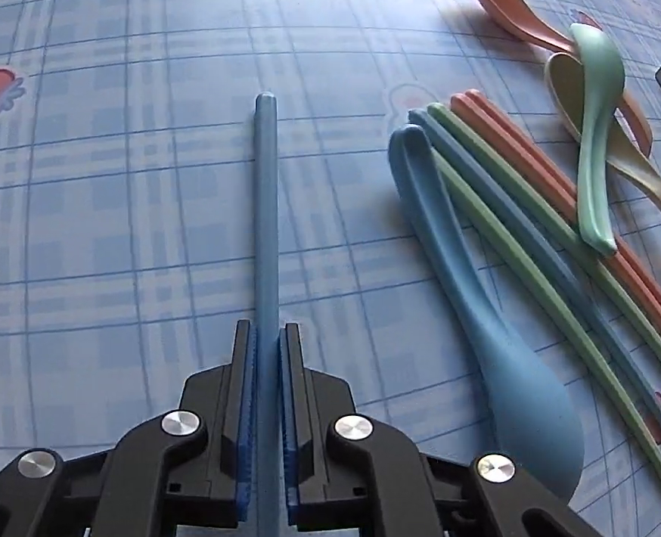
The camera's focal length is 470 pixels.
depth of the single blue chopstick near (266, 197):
14.8 cm
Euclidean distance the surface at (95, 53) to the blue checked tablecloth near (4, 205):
7.2 cm
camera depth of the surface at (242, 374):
9.8 cm
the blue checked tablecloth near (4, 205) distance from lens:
12.4 cm
